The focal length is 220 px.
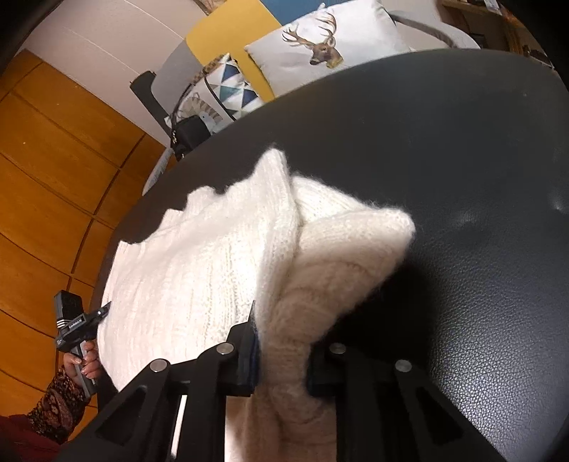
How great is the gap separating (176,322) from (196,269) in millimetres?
41

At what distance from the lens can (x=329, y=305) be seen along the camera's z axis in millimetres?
92

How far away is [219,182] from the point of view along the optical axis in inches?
10.31

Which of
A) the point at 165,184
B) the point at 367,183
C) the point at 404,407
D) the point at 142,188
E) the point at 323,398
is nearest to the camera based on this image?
the point at 404,407

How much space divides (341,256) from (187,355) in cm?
11.0

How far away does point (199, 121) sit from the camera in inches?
29.38

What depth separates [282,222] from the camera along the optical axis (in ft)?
0.389

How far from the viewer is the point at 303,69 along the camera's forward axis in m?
0.517

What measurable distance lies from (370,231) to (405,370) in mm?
64

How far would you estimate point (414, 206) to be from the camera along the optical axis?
4.36 inches

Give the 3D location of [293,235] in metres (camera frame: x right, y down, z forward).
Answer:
(0.007, -0.007, 0.114)

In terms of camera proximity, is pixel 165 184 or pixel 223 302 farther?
pixel 165 184

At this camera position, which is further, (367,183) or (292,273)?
(367,183)

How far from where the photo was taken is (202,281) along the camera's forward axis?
0.447 feet

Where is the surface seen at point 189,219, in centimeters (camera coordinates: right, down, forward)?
(-10.3, -3.2, 23.0)

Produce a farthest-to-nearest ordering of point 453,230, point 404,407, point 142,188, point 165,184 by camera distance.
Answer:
point 142,188
point 165,184
point 453,230
point 404,407

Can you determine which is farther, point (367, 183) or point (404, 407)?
point (367, 183)

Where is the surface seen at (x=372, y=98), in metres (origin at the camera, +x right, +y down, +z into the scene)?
(0.095, -0.153, 0.171)

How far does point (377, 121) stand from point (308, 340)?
181mm

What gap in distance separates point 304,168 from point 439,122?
0.415ft

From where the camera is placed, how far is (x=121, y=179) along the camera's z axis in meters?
1.136

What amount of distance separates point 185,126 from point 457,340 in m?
0.952

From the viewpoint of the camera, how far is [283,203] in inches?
5.14
